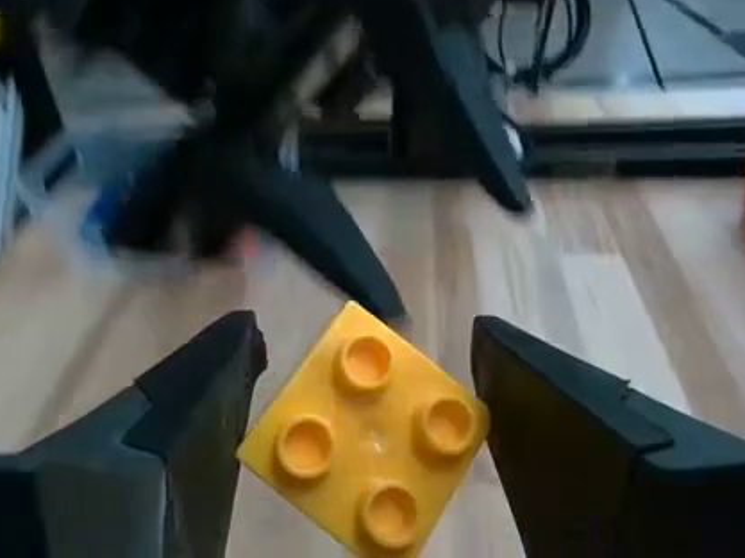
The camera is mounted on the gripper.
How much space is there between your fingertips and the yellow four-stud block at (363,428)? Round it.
Estimated at 2 cm.

